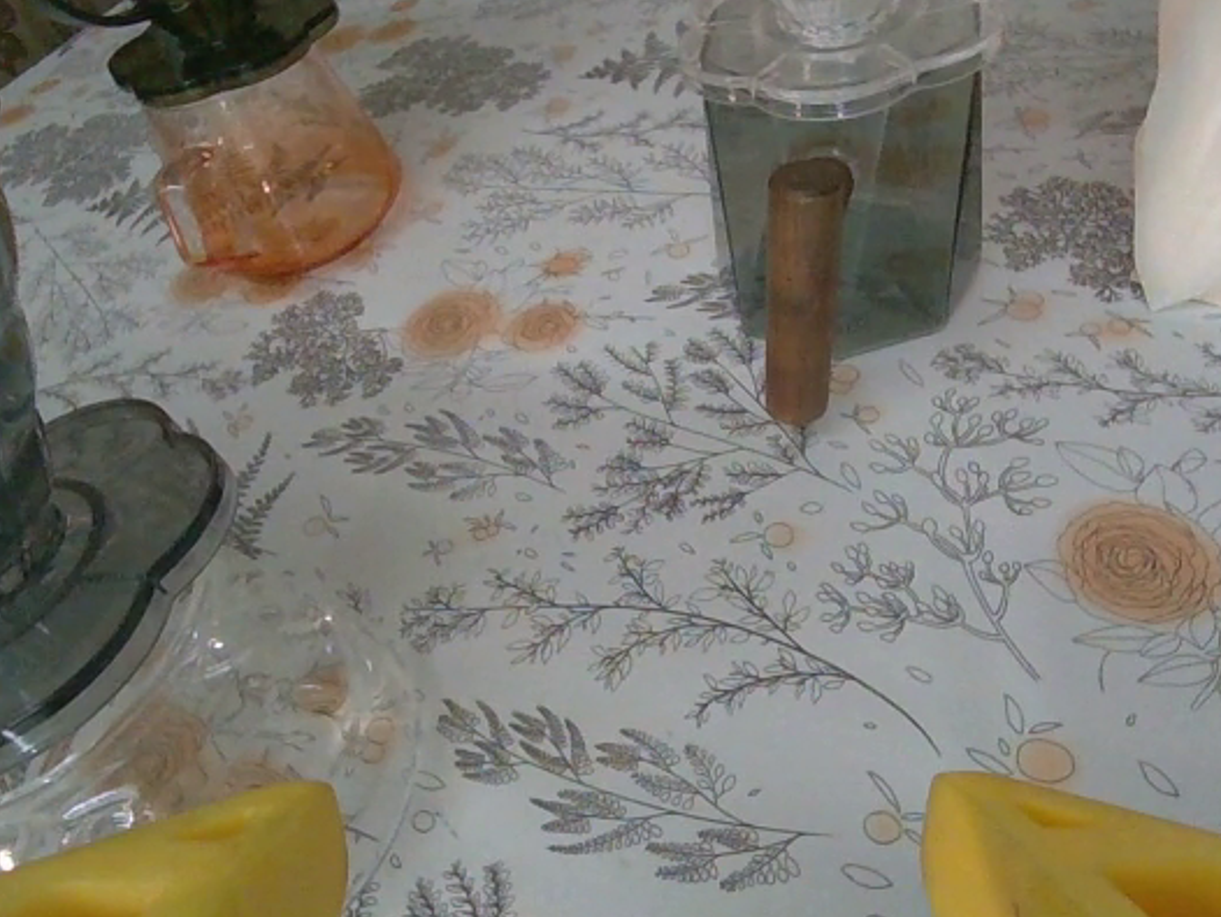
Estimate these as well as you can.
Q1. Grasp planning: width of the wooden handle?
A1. 18 mm

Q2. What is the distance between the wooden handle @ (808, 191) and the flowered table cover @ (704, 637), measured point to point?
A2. 123 mm

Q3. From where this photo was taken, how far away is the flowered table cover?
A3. 258 mm

